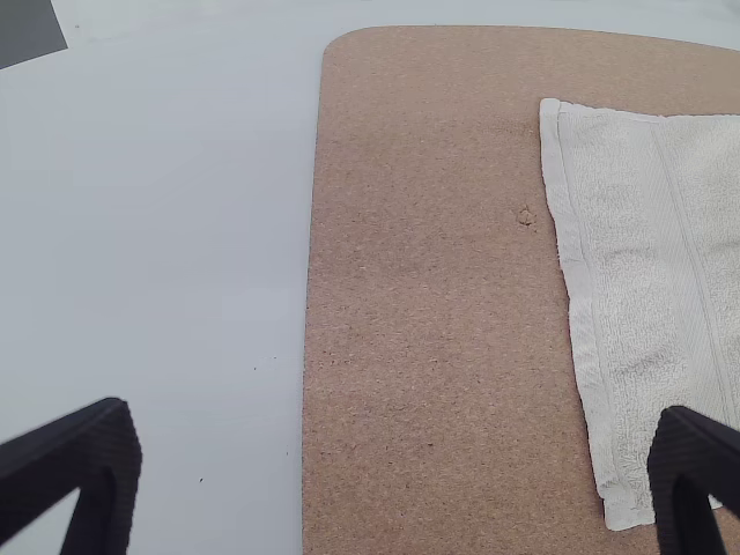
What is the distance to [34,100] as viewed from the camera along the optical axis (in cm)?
43.6

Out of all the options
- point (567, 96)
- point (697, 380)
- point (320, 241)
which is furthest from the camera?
point (567, 96)

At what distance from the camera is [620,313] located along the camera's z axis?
0.32 meters

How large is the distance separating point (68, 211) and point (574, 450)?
340mm

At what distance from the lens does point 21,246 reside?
1.169 feet

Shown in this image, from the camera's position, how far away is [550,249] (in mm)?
346

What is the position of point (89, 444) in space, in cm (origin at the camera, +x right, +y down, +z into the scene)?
(-4.4, 2.2, 7.8)

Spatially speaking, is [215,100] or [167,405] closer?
[167,405]

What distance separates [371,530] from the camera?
0.27 meters

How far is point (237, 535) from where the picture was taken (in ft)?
0.88

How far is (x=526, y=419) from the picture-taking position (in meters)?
0.29

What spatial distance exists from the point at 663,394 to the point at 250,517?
212 millimetres

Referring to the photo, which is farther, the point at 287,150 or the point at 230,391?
the point at 287,150

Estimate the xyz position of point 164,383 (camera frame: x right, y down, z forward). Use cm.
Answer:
(-12.1, 4.9, 30.8)

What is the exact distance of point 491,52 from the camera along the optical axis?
43.2 cm

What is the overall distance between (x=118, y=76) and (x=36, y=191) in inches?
4.75

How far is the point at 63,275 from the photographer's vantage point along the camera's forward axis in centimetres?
34.3

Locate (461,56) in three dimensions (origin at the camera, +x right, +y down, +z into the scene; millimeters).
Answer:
(45, -167, 430)

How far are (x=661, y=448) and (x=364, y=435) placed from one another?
0.21 meters

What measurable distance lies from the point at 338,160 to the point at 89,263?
16.7 cm

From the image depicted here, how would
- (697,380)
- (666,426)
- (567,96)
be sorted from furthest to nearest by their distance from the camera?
(567,96) > (697,380) > (666,426)

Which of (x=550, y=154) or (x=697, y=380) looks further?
(x=550, y=154)

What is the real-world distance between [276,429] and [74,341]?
0.13m
